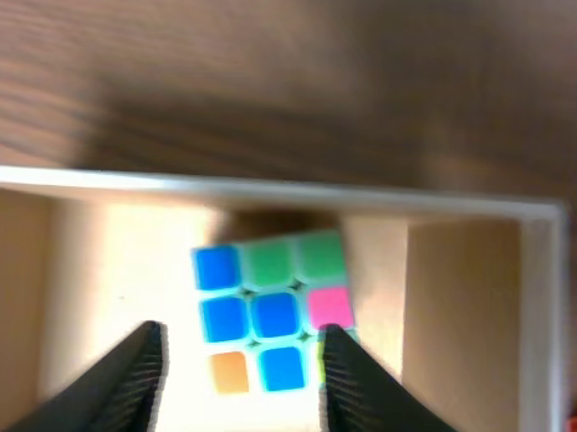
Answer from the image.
(1) From this photo, how wide is the colour-tiled puzzle cube? Measure in mm.
Solution: 53 mm.
